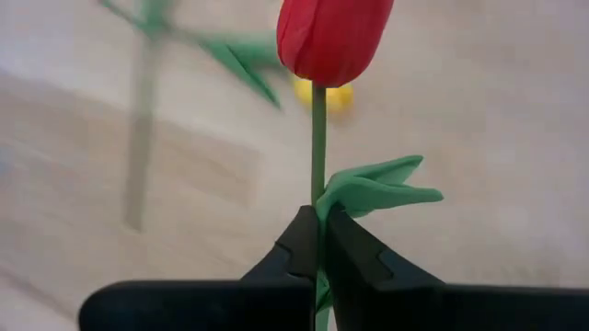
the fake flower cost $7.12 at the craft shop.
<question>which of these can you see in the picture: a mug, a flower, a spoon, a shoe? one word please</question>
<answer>flower</answer>
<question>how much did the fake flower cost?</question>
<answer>it cost $7.12</answer>
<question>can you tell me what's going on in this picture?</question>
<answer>a black gripper is holding an artificial red tulip by its green stem, with another green stem and something yellow blurred in the background.</answer>
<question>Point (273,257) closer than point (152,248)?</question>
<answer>yes</answer>
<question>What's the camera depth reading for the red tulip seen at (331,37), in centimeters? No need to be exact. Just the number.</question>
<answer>9</answer>
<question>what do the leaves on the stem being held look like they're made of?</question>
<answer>they look like they're made of green fabric.</answer>
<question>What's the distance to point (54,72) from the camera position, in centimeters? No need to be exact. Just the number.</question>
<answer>31</answer>
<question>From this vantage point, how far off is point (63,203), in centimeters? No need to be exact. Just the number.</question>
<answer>28</answer>
